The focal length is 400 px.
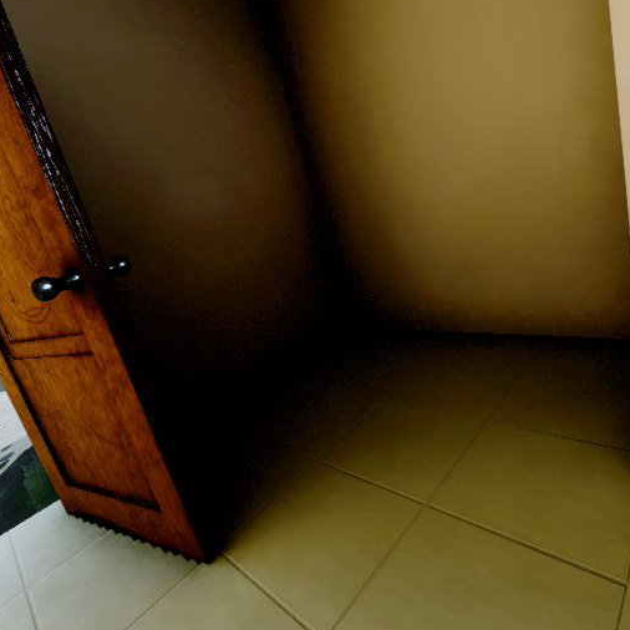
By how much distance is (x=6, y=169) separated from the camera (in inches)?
45.1

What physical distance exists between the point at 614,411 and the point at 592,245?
82cm

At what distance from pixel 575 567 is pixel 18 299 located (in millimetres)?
1868

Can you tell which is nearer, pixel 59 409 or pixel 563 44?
pixel 59 409

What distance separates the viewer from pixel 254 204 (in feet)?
8.58

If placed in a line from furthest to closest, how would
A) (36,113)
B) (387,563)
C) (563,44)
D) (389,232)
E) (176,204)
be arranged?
1. (389,232)
2. (176,204)
3. (563,44)
4. (387,563)
5. (36,113)

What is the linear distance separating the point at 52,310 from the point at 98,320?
0.31 m

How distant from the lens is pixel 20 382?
63.6 inches

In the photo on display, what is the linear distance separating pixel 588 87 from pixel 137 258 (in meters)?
2.26

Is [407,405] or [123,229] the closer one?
[407,405]

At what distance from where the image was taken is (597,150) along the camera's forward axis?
5.67 feet

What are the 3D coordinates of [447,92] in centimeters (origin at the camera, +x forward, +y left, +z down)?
(205, -70, -117)

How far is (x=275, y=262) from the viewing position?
274 centimetres

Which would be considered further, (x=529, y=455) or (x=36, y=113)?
(x=529, y=455)

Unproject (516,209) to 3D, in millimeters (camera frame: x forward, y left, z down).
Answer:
(2048, -1042, -549)

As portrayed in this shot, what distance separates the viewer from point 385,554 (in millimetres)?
1195

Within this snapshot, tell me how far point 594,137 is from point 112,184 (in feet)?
7.49

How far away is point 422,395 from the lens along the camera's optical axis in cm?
196

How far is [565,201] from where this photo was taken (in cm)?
188

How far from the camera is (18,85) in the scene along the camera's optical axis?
97 cm

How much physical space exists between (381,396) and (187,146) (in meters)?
1.79

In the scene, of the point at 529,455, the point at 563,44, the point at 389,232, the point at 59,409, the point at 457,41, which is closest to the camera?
the point at 529,455

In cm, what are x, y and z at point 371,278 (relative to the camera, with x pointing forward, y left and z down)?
(289, -41, -27)
